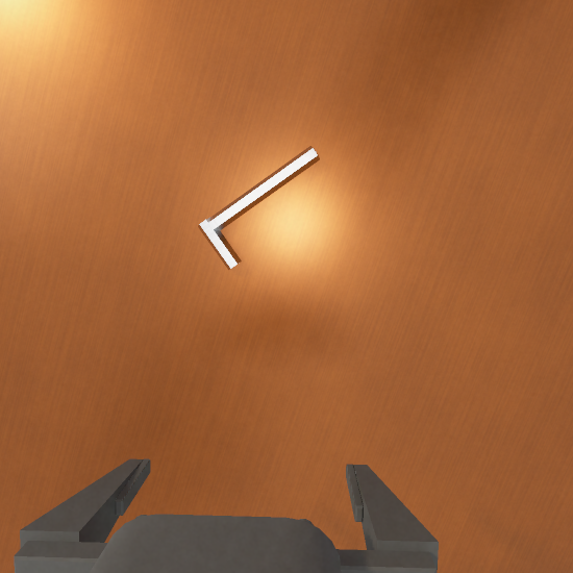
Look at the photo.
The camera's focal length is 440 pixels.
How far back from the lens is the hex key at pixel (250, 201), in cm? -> around 19.6 cm
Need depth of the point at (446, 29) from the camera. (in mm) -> around 190 mm
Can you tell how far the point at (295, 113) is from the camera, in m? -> around 0.197 m
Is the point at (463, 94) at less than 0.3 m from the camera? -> yep
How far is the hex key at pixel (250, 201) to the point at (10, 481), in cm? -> around 18.8 cm
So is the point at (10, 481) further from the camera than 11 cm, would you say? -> yep
